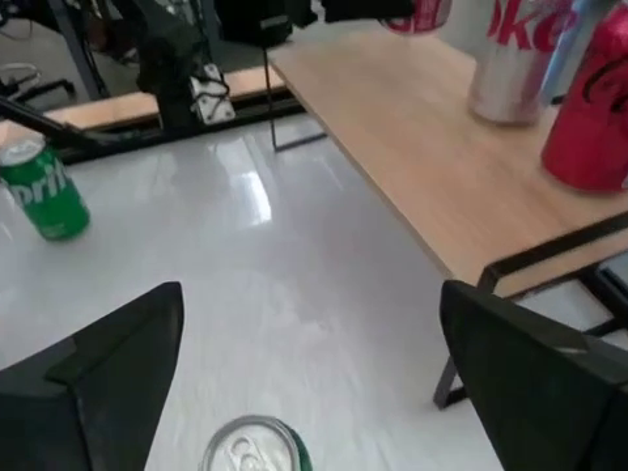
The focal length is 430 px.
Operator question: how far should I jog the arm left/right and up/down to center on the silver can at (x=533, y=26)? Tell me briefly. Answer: Jog 18.2 centimetres right and 9.2 centimetres up.
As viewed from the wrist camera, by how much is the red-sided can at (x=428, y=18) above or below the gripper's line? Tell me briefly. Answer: Roughly 10.5 centimetres up.
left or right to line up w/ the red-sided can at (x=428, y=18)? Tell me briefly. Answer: Right, that's it.
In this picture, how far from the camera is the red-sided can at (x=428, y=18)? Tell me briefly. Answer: Somewhere near 38.0 centimetres.
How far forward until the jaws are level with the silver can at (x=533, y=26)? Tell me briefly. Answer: I'd say 25.2 centimetres.
